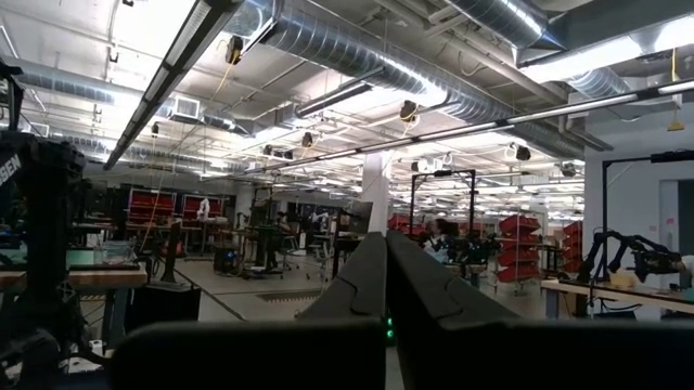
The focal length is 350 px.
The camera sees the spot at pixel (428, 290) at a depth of 7 cm.
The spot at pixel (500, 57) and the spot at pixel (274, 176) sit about 349 cm from each other.
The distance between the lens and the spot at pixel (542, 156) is 488 cm.
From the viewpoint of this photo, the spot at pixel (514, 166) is 500 cm away.
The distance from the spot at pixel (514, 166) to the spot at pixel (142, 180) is 528 cm.
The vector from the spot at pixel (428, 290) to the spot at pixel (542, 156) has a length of 555 cm.
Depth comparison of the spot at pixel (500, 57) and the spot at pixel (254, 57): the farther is the spot at pixel (254, 57).
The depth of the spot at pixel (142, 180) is 493 cm.
